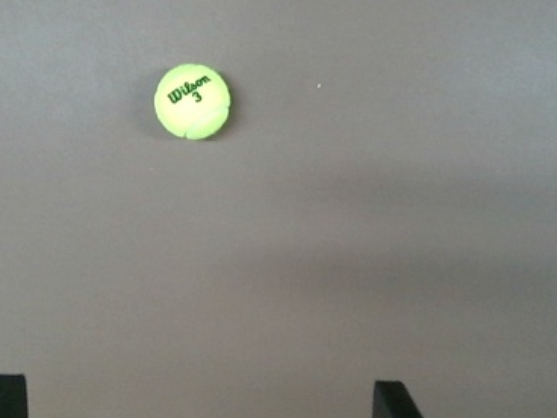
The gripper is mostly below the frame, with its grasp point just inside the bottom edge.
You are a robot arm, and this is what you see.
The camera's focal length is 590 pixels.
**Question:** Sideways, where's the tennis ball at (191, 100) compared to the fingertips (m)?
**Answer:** 0.031 to the left

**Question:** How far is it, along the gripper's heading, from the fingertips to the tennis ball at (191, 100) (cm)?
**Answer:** 36.0

